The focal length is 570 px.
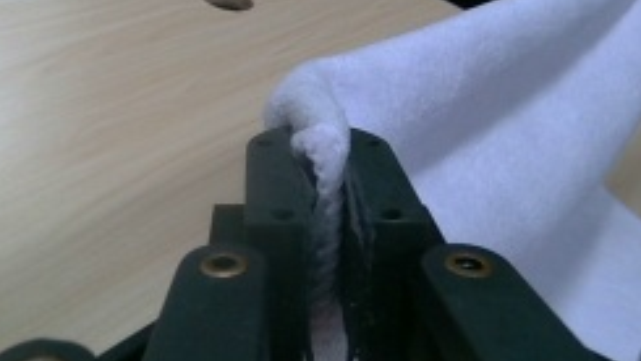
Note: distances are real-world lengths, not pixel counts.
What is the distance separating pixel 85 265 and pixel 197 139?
4.61 inches

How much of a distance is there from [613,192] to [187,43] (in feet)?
1.128

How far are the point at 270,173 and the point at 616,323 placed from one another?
0.999 ft

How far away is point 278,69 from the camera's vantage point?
44.5 centimetres

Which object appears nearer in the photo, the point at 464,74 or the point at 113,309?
the point at 464,74

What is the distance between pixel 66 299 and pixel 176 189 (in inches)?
3.55

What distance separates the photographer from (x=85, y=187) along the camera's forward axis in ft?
0.971

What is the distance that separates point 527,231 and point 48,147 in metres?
0.250

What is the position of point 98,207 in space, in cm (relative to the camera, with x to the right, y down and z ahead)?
(-11.7, 1.5, 28.8)

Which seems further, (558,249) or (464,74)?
(558,249)

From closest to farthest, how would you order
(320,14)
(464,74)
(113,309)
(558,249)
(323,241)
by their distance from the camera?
(323,241) → (464,74) → (113,309) → (558,249) → (320,14)

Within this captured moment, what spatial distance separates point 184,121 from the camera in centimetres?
36.1

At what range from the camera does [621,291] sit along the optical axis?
1.167 ft

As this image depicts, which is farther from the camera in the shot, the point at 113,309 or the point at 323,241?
the point at 113,309

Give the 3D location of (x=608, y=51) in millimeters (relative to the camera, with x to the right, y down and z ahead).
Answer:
(128, -59, 265)

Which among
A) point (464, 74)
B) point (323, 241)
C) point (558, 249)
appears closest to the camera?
point (323, 241)

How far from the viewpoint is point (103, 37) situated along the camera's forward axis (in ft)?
1.332

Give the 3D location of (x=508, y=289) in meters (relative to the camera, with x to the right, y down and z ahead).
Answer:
(0.021, 0.012, 0.068)

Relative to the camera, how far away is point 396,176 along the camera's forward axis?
9.3 cm

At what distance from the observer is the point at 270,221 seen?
78 mm

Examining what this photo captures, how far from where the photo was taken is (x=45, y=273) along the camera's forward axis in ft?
0.824

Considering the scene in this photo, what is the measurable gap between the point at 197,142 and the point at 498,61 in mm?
206

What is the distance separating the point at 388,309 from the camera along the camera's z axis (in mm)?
81
